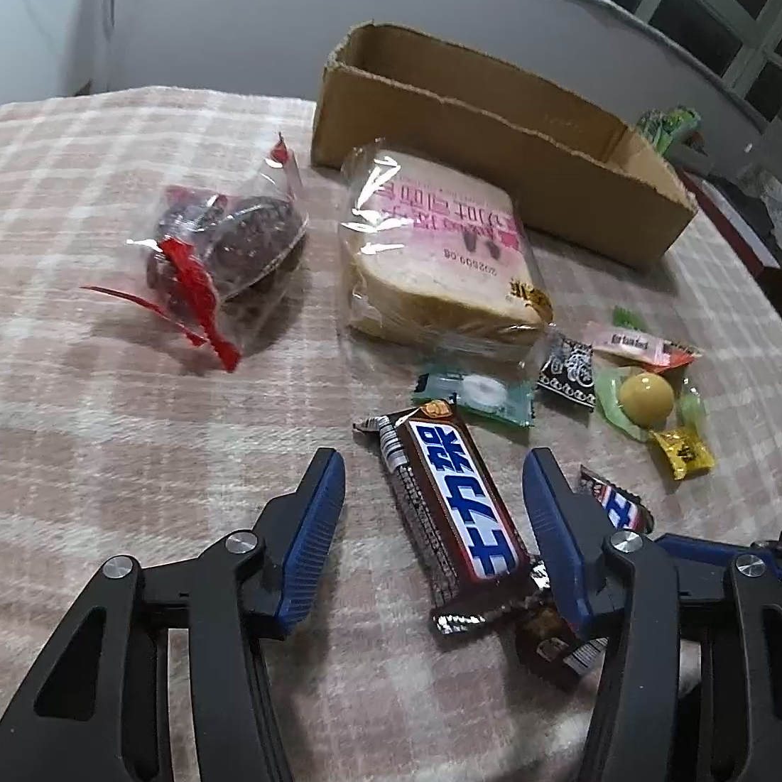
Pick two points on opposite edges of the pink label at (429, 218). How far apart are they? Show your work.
Actual size ≈ 7.0 cm
Endpoints: (372, 196), (524, 256)
Apparent size = sqrt((524 - 372)^2 + (256 - 196)^2) = 163 px
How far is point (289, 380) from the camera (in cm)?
15.1
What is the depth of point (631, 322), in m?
0.248
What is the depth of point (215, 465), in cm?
12.2
